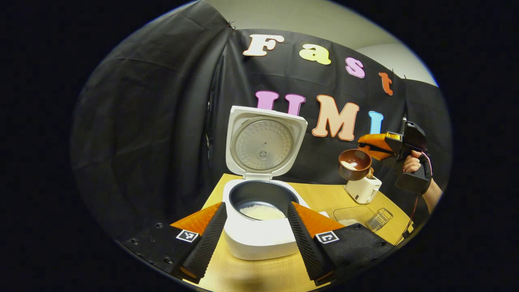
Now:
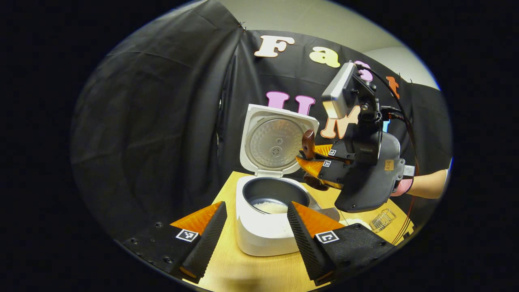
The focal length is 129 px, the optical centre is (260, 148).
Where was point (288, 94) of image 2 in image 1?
[278, 93]
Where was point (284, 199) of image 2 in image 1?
[274, 202]
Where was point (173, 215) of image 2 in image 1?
[167, 218]
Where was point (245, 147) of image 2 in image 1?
[230, 151]
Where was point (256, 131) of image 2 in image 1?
[240, 133]
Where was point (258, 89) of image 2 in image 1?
[247, 89]
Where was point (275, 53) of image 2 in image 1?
[265, 52]
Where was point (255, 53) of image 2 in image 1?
[244, 53]
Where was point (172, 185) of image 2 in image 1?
[164, 189]
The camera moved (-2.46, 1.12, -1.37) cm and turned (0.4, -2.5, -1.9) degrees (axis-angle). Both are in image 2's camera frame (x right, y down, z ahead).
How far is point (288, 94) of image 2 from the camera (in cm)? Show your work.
Match in image 1: (278, 93)
Lens distortion: too large to triangulate
Estimated depth ≈ 73.7 cm
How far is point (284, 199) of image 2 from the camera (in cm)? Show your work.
Match in image 1: (274, 202)
Lens distortion: too large to triangulate
Estimated depth ≈ 41.7 cm
